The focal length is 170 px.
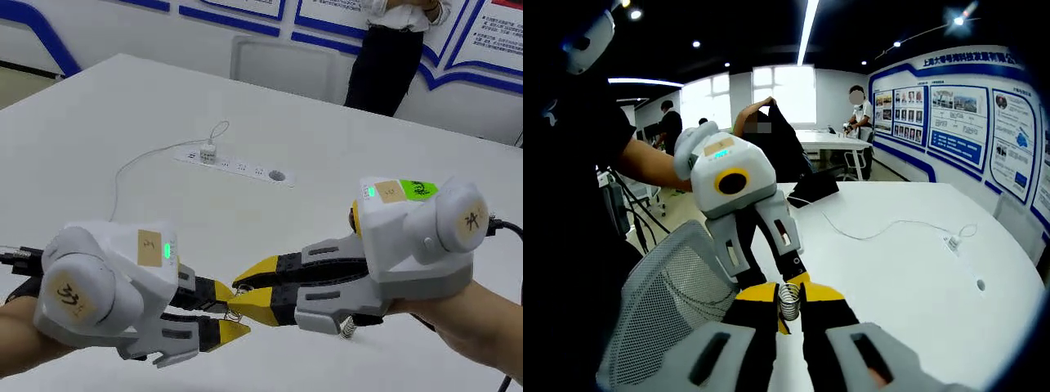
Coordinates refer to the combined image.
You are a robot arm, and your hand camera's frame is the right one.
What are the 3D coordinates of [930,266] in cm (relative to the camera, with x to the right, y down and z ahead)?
(35.0, 16.3, 30.7)

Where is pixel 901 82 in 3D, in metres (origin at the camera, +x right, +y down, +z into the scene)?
(2.158, -2.358, 2.265)

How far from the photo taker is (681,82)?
3494 mm

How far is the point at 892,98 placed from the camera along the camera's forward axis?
276.0cm

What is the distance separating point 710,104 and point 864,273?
5284 mm

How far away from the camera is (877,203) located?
60.4 centimetres

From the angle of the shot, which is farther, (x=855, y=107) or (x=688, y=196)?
(x=688, y=196)

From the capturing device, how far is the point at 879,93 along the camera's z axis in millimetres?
3196

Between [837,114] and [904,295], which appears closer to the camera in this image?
[904,295]

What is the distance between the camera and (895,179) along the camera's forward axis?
301.1 centimetres

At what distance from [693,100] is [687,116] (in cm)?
51.8

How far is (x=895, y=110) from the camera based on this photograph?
9.123 ft

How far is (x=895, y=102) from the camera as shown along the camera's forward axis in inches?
105.54

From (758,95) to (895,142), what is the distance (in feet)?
11.838

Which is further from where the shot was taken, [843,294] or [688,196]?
[688,196]

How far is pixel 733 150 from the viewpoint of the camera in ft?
0.389

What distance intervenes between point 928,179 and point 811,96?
346.0 centimetres
